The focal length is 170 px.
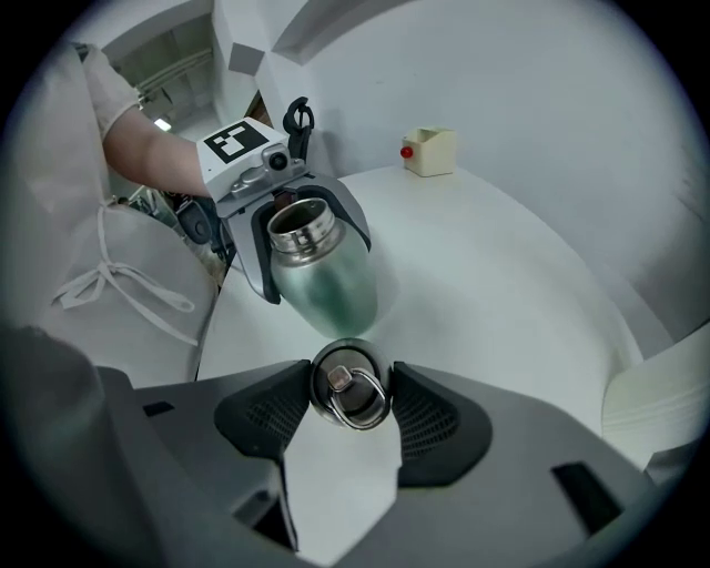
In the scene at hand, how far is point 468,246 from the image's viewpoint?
0.213 meters

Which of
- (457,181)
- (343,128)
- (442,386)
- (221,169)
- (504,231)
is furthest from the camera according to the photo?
(343,128)

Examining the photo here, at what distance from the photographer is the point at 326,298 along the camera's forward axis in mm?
108

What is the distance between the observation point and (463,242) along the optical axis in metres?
0.219

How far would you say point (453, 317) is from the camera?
0.162m

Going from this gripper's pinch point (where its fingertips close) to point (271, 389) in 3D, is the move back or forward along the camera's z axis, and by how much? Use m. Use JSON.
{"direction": "back", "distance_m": 0.049}

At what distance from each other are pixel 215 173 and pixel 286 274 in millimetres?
122

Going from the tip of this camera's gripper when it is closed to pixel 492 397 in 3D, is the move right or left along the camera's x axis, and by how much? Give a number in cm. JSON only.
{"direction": "right", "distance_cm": 5.4}

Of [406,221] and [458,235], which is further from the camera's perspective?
[406,221]

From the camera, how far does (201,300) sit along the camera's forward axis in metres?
0.220

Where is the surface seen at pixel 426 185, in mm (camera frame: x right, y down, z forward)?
(162, -219, 338)

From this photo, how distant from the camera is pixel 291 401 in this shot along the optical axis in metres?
0.072

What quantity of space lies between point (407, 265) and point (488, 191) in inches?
11.54

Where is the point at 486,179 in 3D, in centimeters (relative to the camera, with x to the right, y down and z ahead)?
(45.7, -35.8, 44.4)

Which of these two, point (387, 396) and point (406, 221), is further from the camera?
point (406, 221)

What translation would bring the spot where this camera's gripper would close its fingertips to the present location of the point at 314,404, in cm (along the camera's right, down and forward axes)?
(-1.8, 2.2, -1.9)

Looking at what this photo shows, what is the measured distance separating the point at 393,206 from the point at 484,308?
243 mm

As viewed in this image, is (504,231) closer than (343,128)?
Yes

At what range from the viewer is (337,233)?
0.100 m

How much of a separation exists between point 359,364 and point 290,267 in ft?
0.235

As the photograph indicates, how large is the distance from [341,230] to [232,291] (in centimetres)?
26.7

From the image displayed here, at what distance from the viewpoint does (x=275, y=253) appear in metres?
0.101

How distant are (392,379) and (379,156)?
0.944m

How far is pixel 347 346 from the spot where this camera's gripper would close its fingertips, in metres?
0.014

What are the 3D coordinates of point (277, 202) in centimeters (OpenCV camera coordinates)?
(-8.0, -8.1, 15.3)

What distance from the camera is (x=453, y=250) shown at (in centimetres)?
21.6

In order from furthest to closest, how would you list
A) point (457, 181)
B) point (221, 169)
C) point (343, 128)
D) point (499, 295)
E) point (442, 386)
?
point (343, 128), point (457, 181), point (499, 295), point (221, 169), point (442, 386)
